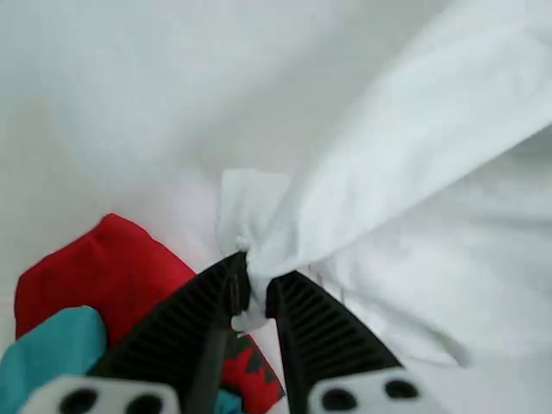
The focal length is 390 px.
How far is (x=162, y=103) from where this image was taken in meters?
0.215

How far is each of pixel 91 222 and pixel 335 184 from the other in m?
0.169

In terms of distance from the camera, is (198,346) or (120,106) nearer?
(198,346)

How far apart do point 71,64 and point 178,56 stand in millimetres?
62

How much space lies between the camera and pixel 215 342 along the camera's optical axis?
9.9 centimetres

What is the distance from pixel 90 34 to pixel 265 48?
9.4 cm

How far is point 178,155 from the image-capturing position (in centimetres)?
22.3

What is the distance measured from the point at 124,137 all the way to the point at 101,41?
0.168 ft

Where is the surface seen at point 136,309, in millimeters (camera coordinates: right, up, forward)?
(-79, -65, 238)

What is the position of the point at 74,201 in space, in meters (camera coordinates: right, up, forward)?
(-0.117, 0.000, 0.239)

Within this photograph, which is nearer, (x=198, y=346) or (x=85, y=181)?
(x=198, y=346)

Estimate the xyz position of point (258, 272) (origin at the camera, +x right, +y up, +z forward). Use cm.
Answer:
(-0.3, -2.3, 12.5)

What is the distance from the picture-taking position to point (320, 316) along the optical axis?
9.9cm

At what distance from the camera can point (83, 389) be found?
2.84 inches

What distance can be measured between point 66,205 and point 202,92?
0.111 metres

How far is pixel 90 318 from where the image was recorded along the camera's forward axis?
0.745 feet

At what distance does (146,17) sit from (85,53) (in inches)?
1.58

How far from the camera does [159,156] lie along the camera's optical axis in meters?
0.224

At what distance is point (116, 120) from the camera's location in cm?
22.1

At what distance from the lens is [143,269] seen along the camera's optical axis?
0.230 m
